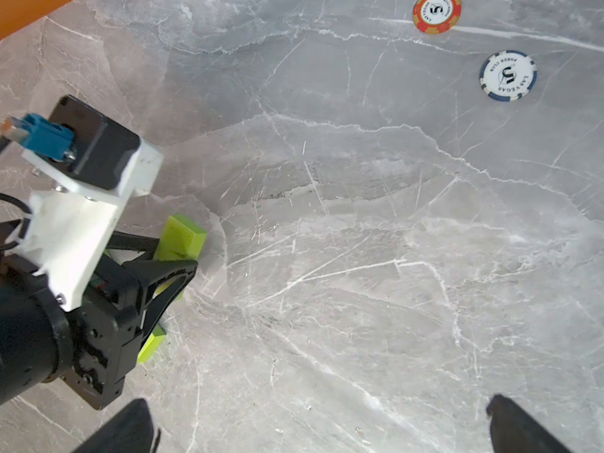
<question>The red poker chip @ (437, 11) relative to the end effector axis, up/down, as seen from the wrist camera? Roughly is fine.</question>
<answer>up: 11 cm</answer>
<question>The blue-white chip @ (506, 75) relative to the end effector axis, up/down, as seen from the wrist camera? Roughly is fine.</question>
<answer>up: 7 cm</answer>
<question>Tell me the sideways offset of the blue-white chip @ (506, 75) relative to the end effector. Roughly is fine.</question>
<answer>right: 14 cm</answer>
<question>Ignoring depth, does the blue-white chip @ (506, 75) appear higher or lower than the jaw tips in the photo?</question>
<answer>higher</answer>
